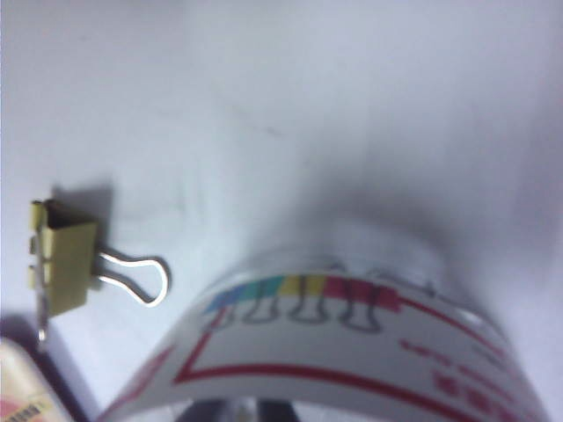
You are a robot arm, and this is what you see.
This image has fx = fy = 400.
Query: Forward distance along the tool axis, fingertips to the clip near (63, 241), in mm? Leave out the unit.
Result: 13
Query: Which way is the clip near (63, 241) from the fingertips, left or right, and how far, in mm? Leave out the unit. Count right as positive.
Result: -43
